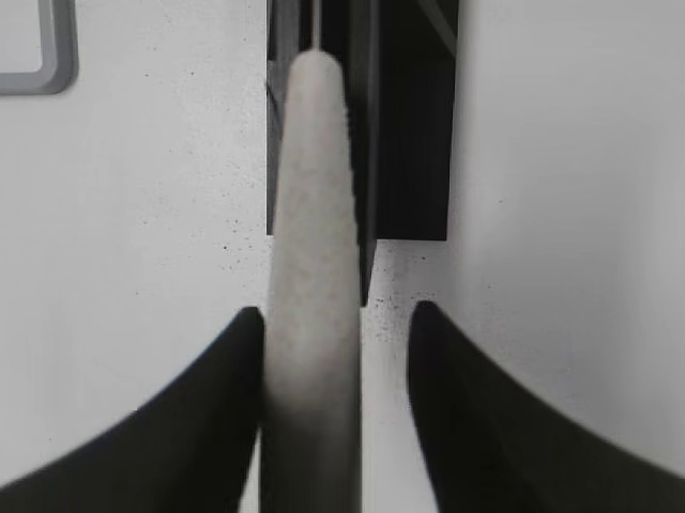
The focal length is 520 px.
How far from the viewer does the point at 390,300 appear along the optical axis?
0.23m

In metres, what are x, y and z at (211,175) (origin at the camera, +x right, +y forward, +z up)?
(-0.059, 0.233, 0.027)

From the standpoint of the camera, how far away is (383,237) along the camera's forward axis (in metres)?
0.23

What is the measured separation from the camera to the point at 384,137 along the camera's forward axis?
8.56 inches

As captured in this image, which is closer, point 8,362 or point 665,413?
point 665,413

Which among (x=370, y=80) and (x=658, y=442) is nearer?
(x=370, y=80)

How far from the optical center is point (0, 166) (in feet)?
0.79

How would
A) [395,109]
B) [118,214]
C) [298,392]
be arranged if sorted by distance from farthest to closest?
[118,214]
[395,109]
[298,392]

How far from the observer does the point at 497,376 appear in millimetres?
87

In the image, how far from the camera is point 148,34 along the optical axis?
22.6 cm

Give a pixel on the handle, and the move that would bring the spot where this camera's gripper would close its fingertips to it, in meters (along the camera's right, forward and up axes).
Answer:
[313,268], offset (-0.004, -0.034, 0.020)

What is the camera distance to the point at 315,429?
0.09 meters

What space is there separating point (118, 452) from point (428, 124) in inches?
7.02

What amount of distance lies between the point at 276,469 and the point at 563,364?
0.589ft

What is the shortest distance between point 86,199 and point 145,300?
5.3 cm

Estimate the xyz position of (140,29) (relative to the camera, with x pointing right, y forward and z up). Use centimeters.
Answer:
(-8.7, 22.6, 8.8)

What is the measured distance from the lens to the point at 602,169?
0.22m

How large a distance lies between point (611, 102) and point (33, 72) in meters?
0.24
